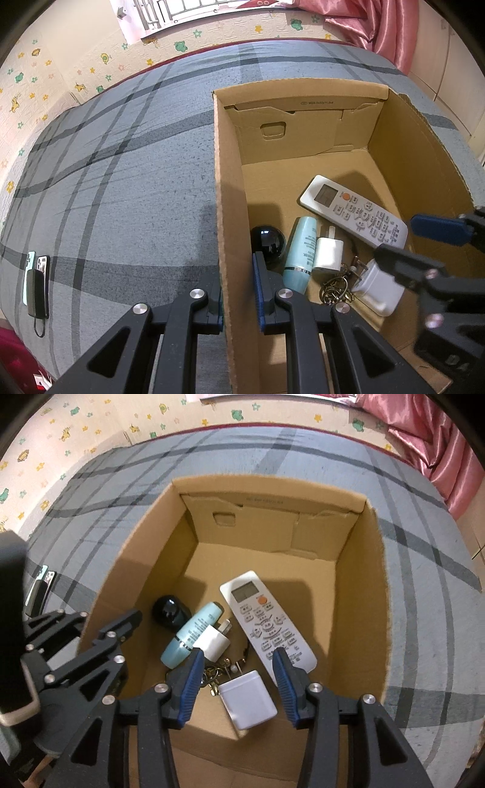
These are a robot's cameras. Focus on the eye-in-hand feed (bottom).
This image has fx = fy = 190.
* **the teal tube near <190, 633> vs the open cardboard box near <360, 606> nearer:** the open cardboard box
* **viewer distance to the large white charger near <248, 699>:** 0.155 metres
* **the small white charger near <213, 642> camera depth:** 0.183 metres
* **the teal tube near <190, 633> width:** 0.022 metres
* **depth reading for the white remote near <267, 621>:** 0.190 metres
